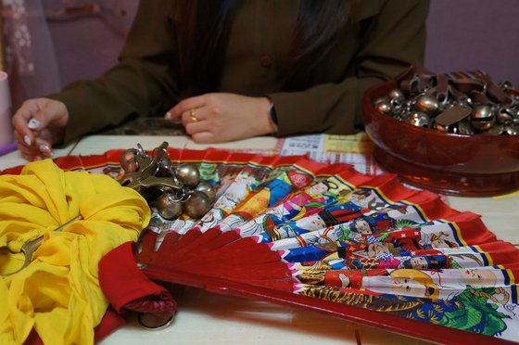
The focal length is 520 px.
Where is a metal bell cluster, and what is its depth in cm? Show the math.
Position in the image: (167, 183)
Edges: (120, 156), (209, 208)
Apparent size = sqrt((209 - 120)**2 + (208 - 156)**2) = 103 px
True size ~ 13.0 cm
Distance = focal length * true size / apparent size = 520 * 13.0 / 103 = 65.6 cm
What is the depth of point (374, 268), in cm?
57.0
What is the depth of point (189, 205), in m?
0.652
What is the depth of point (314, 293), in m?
0.536
